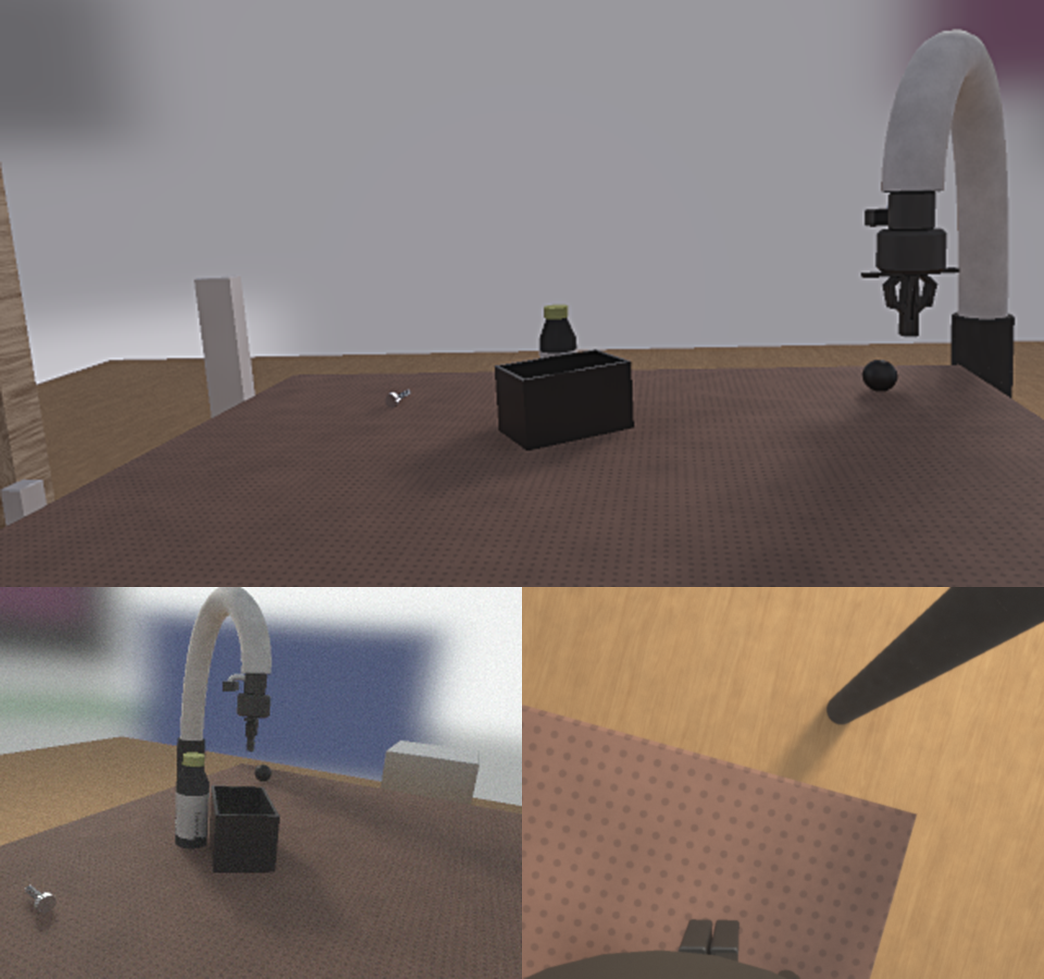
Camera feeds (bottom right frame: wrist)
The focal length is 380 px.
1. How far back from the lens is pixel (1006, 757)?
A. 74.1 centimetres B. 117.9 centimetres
B.
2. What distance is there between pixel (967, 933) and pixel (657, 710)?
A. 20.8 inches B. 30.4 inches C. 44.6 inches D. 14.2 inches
C.
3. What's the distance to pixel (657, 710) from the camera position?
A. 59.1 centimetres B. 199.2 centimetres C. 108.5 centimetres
C.
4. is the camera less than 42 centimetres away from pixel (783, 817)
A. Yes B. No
A.
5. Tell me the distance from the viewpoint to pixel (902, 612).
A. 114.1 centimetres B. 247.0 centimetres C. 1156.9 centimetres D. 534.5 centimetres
A.
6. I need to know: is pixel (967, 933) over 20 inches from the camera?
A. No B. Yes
B.
